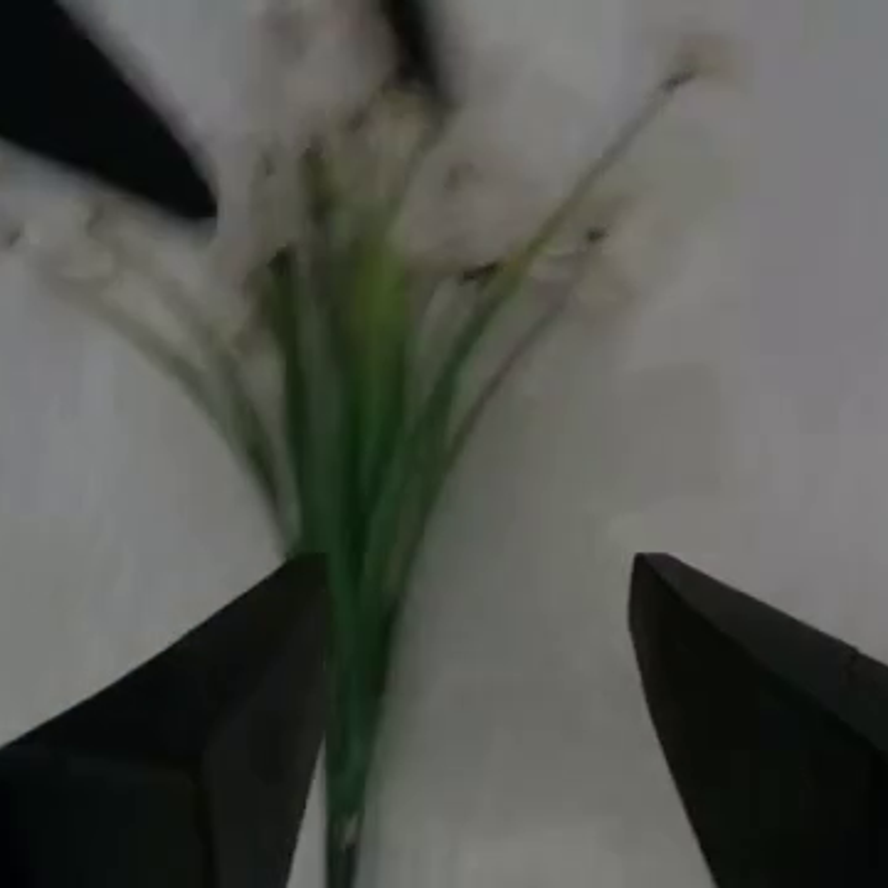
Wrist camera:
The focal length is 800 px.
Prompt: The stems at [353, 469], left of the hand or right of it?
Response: left

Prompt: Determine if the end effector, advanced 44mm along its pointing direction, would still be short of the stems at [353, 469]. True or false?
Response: true

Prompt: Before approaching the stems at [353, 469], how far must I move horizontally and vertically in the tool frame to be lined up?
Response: 26mm left, then 22mm down

